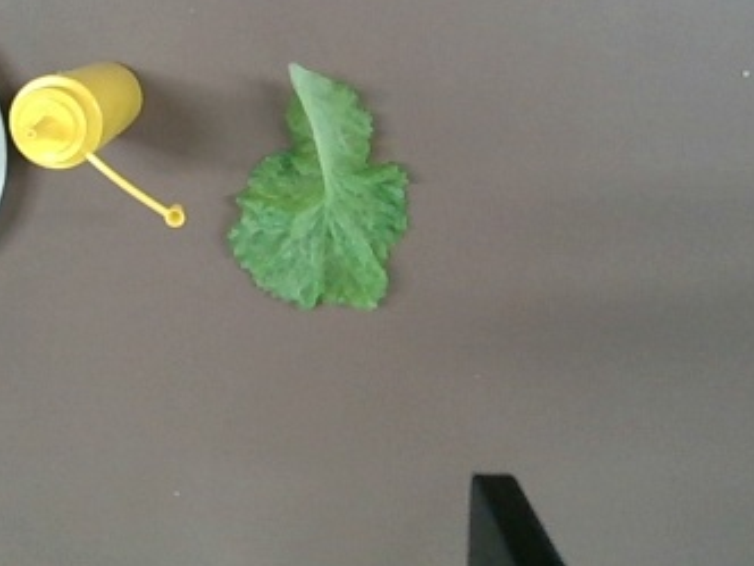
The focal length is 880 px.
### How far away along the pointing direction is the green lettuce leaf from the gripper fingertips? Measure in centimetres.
41.3 cm ahead.

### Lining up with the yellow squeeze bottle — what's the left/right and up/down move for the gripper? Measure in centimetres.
Shift it 8.9 cm left and 5.7 cm up.

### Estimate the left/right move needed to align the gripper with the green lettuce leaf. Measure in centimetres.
Close to 3.9 cm right.

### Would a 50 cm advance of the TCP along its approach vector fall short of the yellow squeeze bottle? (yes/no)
No

